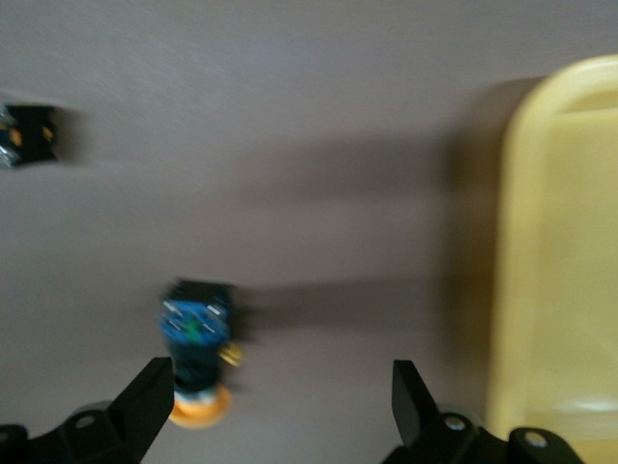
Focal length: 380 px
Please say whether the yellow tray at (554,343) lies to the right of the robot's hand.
yes

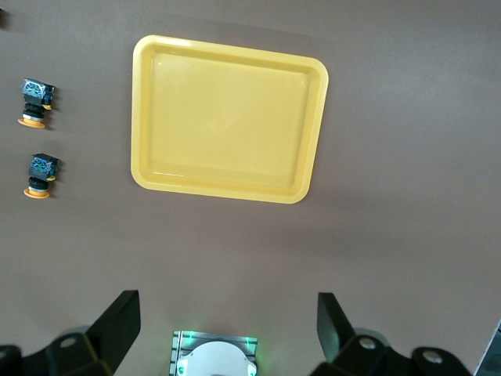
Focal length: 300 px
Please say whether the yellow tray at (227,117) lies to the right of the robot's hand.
no

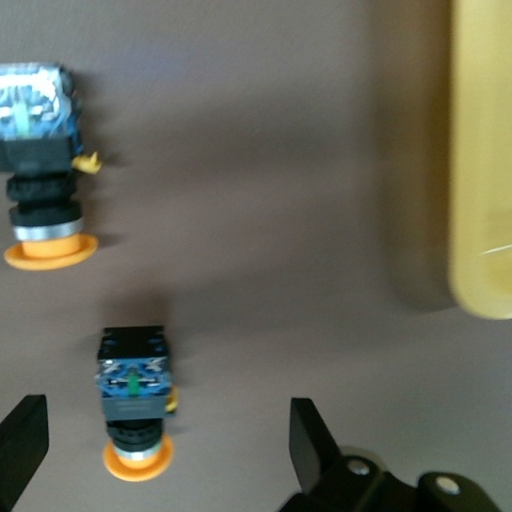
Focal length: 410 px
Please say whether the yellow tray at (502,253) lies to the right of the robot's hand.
yes

